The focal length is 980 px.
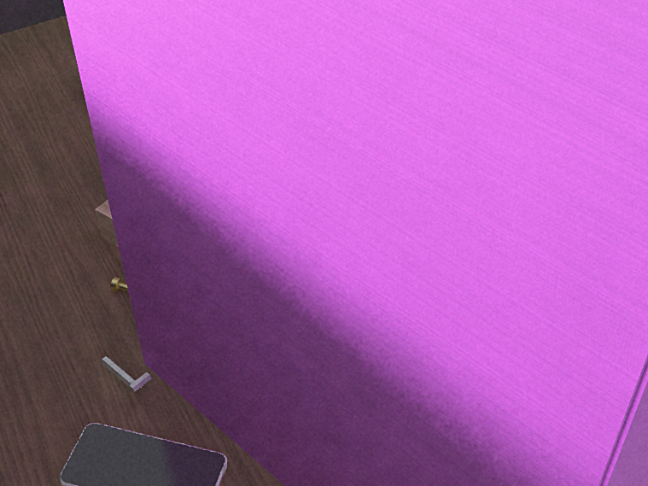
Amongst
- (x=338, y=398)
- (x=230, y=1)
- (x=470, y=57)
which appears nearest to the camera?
(x=470, y=57)

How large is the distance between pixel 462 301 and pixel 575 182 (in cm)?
12.9

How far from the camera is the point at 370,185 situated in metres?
0.546

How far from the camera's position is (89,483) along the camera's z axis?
0.888m

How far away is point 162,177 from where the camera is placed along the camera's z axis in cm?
73.0

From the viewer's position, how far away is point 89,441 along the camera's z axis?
3.017 ft

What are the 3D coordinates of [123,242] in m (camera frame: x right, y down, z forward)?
(-0.176, -0.001, 0.857)

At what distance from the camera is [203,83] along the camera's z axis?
615 millimetres

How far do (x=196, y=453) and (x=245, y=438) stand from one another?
49 mm

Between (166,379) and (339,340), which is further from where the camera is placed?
(166,379)

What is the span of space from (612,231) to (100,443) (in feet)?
2.041

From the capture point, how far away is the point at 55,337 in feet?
3.338

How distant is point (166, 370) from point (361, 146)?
0.493 meters

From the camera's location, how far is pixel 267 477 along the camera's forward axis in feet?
2.956

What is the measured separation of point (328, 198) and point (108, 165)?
0.897ft

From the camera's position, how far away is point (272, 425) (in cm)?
83.8

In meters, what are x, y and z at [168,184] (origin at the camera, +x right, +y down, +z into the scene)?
(-0.116, -0.043, 0.730)

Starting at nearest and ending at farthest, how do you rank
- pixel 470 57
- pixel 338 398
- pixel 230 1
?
pixel 470 57, pixel 230 1, pixel 338 398

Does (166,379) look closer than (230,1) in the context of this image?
No

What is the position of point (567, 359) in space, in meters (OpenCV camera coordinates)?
(0.126, 0.060, 0.504)

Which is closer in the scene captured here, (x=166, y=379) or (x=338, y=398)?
(x=338, y=398)

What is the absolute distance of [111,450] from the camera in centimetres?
91.2

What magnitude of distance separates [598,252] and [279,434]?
17.84 inches
